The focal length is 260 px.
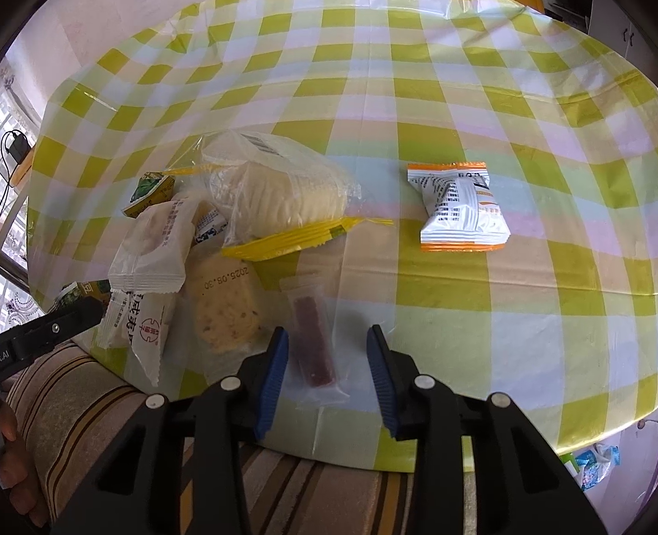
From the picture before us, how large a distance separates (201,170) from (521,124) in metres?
0.298

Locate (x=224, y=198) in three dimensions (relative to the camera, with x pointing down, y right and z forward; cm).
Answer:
(-3.2, -4.9, 11.1)

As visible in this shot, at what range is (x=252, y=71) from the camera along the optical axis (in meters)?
0.302

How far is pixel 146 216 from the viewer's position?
132 millimetres

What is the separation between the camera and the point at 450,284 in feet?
0.438

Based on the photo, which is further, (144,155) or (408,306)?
(144,155)

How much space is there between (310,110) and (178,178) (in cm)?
14.4

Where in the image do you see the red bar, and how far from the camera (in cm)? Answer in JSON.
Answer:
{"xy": [315, 345], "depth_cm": 12.3}

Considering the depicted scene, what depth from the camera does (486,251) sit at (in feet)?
0.457

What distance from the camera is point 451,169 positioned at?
0.143m

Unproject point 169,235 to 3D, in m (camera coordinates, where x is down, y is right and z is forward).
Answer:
(-0.018, -0.088, 0.124)

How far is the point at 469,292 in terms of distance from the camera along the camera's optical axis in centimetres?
13.0

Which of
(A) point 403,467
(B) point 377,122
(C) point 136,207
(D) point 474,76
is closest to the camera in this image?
(A) point 403,467

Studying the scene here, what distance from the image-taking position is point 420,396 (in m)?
0.071

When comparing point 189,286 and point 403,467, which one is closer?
point 403,467

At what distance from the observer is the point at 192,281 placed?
5.14 inches

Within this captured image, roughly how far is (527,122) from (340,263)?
0.876 ft

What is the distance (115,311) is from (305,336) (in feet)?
0.394
